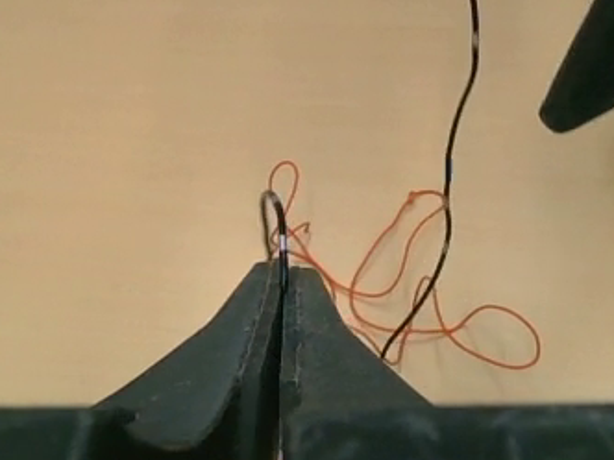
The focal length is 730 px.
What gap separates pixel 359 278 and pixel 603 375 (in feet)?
0.50

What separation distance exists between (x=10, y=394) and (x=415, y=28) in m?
0.40

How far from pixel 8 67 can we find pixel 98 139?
0.12 metres

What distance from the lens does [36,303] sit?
1.478ft

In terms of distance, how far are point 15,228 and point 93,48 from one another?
174 mm

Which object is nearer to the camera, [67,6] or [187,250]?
[187,250]

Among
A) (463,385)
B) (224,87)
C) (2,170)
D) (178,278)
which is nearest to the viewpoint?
(463,385)

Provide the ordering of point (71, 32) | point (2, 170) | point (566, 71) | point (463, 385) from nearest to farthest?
1. point (566, 71)
2. point (463, 385)
3. point (2, 170)
4. point (71, 32)

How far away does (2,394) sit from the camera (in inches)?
16.46

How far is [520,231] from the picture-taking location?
47.0cm

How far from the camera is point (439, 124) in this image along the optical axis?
1.715 ft

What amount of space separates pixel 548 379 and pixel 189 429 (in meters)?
0.38

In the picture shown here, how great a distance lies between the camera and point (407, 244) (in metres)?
0.47

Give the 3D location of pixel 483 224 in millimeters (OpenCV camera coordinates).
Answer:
(116, -4, 474)

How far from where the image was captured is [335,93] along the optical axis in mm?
542

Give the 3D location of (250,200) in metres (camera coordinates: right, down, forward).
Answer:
(-0.038, -0.020, 0.490)

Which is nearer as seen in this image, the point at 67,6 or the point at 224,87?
the point at 224,87

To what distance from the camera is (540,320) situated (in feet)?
1.43

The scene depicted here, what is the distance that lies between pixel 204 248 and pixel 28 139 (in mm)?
167

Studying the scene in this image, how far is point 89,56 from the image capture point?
572mm

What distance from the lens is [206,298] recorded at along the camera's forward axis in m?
0.45

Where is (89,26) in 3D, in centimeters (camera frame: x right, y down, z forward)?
(-18.0, -16.8, 59.2)
